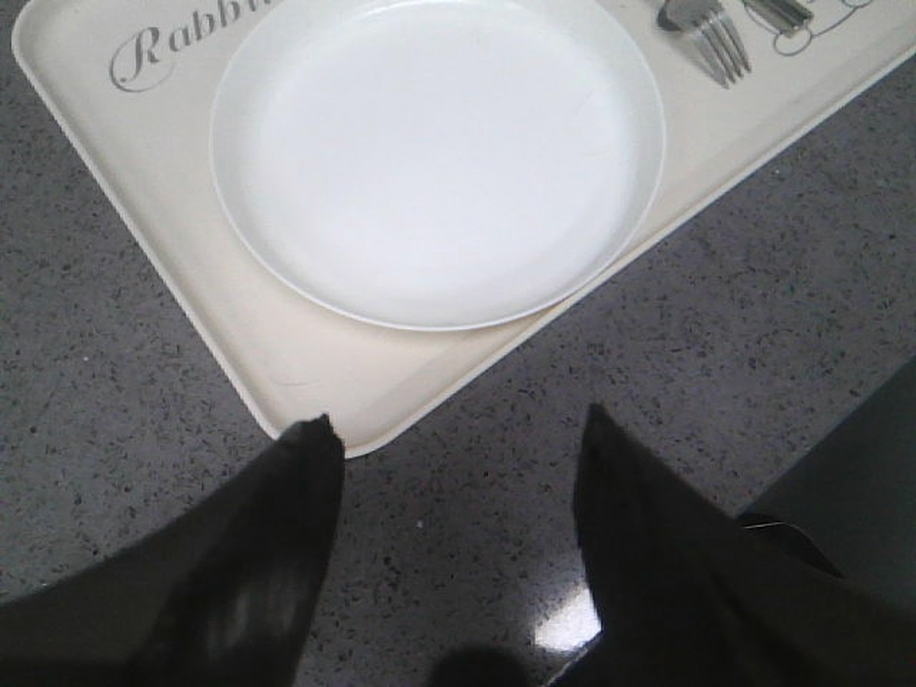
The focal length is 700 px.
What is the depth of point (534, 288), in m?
0.280
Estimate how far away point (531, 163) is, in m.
0.305
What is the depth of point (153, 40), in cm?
33.4
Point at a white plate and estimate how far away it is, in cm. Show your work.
Location: (434, 163)
Edges: (213, 165), (660, 165)
Apparent span = 660 − 213 = 447 px
Actual span ≈ 18.3 cm
Depth = focal length × actual span ÷ apparent span = 700 × 18.3 ÷ 447 = 28.7 cm
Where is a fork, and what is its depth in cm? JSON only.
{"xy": [723, 43], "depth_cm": 32.3}
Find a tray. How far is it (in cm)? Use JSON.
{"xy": [125, 72], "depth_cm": 32.7}
